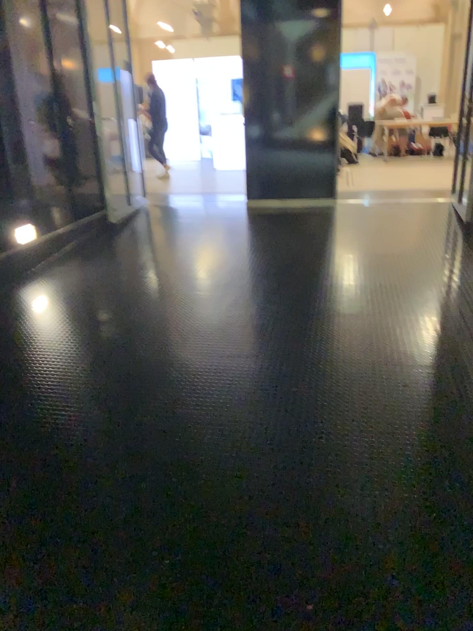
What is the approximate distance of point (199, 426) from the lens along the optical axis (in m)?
2.41

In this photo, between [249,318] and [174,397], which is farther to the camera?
[249,318]

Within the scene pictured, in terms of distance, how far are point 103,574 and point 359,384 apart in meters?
1.51

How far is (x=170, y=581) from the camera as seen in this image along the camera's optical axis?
168cm

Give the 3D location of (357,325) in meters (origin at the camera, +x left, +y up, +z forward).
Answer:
(-0.75, -0.07, 3.27)

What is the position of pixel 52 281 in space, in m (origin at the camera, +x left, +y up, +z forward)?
(1.55, 0.27, 4.38)

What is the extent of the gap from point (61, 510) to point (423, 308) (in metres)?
2.49

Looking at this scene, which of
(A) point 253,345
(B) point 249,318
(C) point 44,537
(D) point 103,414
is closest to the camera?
(C) point 44,537

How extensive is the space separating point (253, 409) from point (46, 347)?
145 centimetres

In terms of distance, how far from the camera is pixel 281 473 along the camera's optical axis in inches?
82.9

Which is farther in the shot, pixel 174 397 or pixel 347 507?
pixel 174 397

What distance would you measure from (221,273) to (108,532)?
263 cm

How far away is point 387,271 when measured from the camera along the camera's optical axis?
13.4 feet

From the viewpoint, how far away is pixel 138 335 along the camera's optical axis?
10.9ft

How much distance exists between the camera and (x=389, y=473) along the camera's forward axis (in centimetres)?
208

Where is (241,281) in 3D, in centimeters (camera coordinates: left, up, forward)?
(-3, 25, 406)

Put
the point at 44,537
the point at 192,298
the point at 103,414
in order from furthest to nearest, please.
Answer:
1. the point at 192,298
2. the point at 103,414
3. the point at 44,537

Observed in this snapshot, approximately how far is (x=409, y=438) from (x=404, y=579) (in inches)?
28.1

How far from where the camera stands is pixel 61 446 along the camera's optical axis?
7.66ft

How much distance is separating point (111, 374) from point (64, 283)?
1.68 metres

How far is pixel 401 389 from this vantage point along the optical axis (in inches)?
102

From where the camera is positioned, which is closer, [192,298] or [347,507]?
[347,507]

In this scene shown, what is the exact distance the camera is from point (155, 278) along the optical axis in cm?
423
